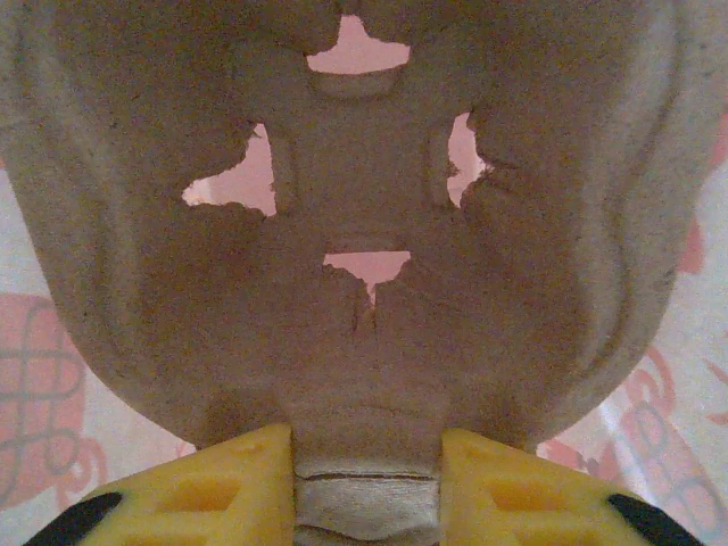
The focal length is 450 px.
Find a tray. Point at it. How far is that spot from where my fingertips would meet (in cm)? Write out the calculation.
Where the fingertips would meet: pixel (366, 449), depth ≈ 9.3 cm
Tray: pixel (341, 341), depth ≈ 9.4 cm
Forward = object depth − fingertip depth = 9.4 − 9.3 = 0.1 cm
Right of the fingertips ≈ -0.5 cm
Down from the fingertips ≈ -2.2 cm
Total distance = √(forward² + right² + down²) = √(0.1² + (-0.5)² + (-2.2)²) = 2.3 cm
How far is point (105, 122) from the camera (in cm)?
7.0
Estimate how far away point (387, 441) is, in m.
0.08
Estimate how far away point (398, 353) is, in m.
0.09
